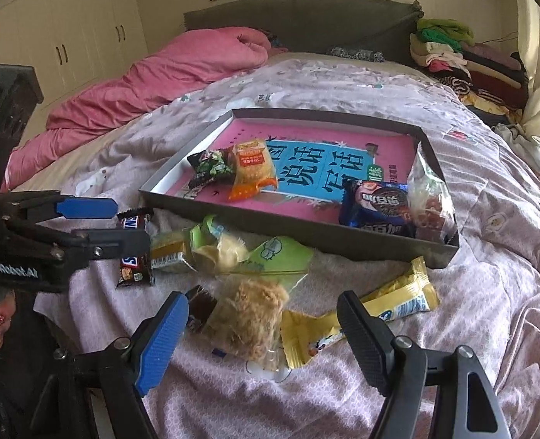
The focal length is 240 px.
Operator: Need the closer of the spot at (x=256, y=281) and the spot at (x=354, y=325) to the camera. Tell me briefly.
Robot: I'd say the spot at (x=354, y=325).
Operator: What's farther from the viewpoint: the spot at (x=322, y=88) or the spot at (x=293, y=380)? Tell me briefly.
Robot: The spot at (x=322, y=88) is further.
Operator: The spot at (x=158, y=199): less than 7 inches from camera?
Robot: no
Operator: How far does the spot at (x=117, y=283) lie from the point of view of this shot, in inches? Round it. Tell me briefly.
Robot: Approximately 7 inches.
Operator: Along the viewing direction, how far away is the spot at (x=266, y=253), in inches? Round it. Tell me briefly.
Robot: Roughly 7 inches.
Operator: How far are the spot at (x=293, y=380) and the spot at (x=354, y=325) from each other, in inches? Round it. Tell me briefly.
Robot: ~3 inches
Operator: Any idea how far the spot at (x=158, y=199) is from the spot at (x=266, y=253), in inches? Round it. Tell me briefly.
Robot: It's about 5 inches.
